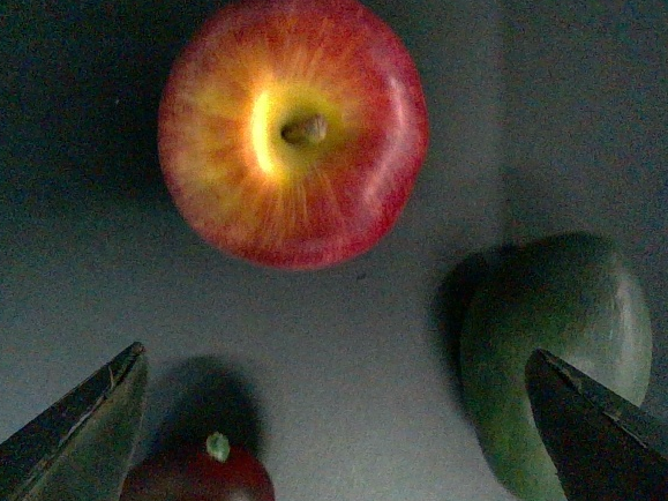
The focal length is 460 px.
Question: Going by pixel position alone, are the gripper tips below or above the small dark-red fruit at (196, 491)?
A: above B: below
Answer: A

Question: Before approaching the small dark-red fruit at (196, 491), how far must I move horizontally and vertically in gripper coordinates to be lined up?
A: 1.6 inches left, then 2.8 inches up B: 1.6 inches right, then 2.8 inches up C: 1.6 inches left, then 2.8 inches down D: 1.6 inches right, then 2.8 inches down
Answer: C

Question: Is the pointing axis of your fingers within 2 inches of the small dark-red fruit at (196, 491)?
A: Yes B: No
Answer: B

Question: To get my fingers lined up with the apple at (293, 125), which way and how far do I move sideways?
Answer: 0.4 inches left

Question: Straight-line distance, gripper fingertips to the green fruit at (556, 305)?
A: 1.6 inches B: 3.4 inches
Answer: B

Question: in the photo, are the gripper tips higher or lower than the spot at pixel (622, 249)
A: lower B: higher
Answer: A

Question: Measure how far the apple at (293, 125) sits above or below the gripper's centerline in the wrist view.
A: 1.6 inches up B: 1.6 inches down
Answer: A

